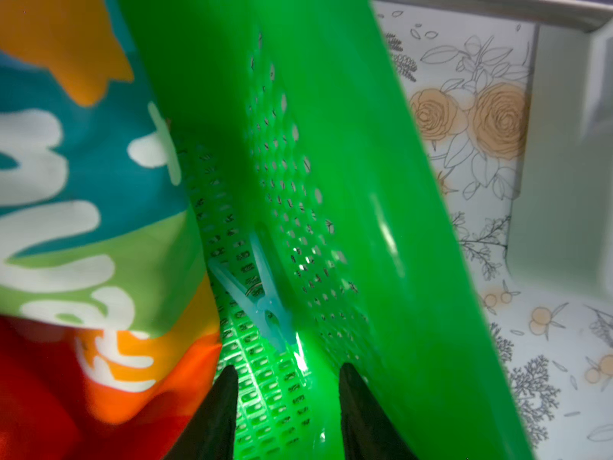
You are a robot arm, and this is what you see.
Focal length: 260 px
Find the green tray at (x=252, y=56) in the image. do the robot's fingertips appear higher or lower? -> lower
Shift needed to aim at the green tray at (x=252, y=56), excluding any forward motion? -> left 0.4 inches / up 3.8 inches
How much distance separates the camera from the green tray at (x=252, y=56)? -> 2.7 inches
